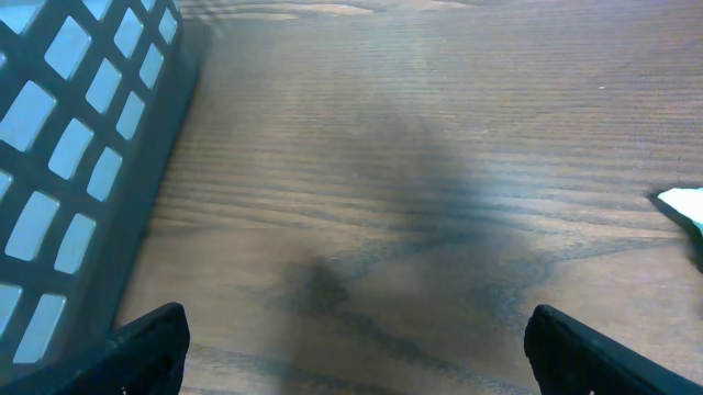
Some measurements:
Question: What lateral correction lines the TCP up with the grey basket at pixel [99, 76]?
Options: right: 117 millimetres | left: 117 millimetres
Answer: left: 117 millimetres

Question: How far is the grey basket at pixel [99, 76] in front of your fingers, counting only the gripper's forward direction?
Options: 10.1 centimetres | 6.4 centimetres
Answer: 10.1 centimetres

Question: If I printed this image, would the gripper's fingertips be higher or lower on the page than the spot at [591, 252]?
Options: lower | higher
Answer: lower

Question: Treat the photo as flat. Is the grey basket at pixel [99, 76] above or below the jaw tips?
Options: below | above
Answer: above

